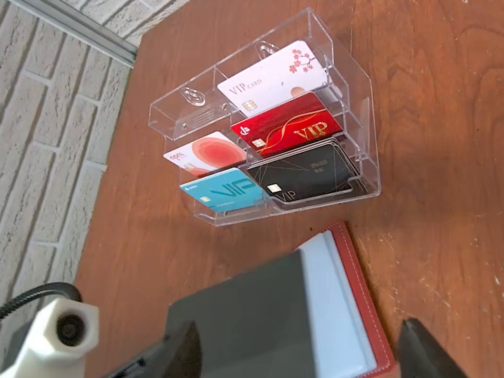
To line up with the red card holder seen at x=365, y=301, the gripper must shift right.
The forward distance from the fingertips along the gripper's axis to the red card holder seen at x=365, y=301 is 10 centimetres.
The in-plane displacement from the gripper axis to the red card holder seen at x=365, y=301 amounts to 5 centimetres right and 10 centimetres down.
